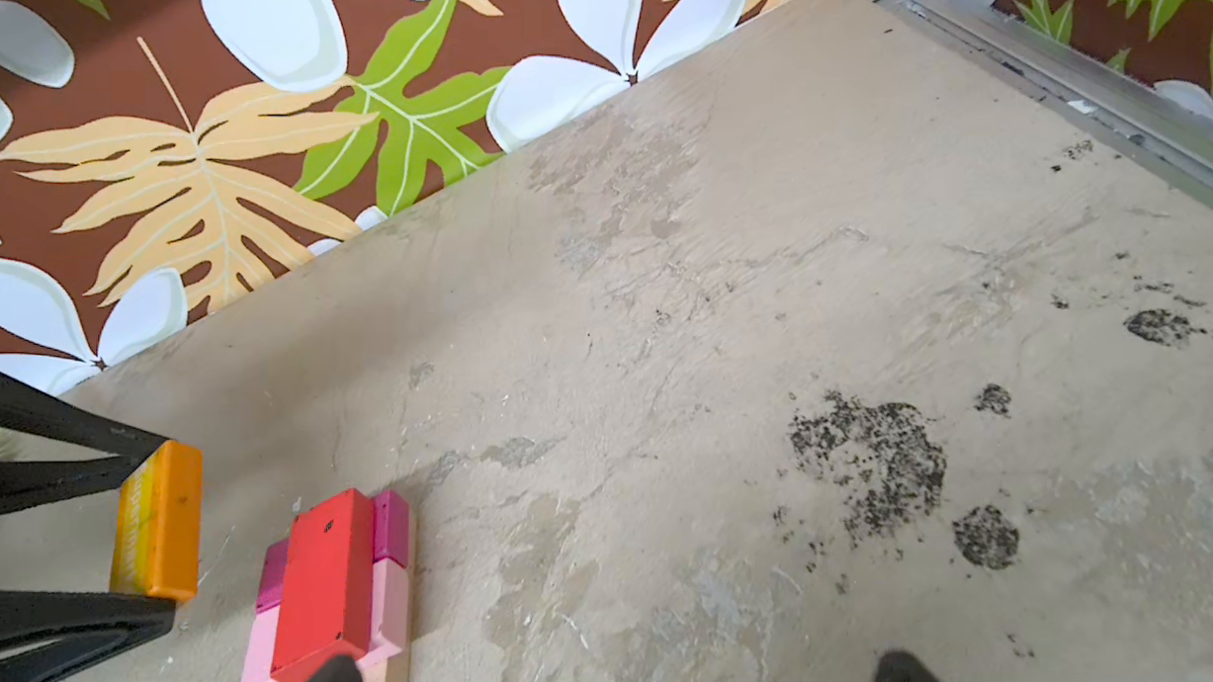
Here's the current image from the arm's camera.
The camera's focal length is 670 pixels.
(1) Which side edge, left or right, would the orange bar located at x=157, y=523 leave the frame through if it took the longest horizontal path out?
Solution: right
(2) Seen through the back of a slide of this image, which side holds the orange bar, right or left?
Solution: right
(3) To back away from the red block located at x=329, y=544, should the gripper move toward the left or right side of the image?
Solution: right
